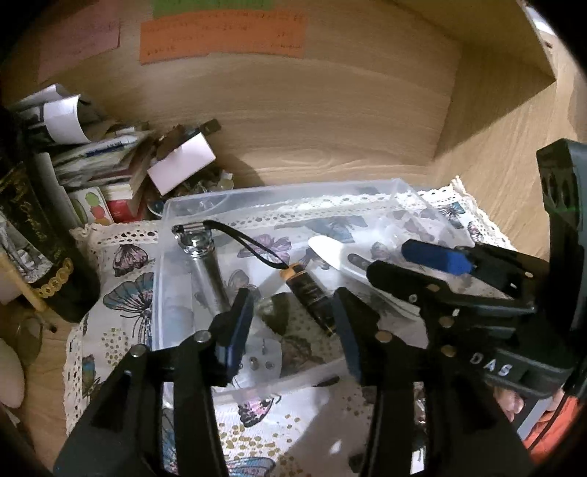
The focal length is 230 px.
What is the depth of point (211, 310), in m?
0.135
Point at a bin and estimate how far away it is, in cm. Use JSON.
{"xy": [278, 194], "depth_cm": 21.5}
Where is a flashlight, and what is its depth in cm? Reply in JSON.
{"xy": [206, 271], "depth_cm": 10.9}
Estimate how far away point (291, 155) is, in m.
0.320
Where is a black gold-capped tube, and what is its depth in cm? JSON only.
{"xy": [310, 293], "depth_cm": 19.2}
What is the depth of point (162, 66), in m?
0.175
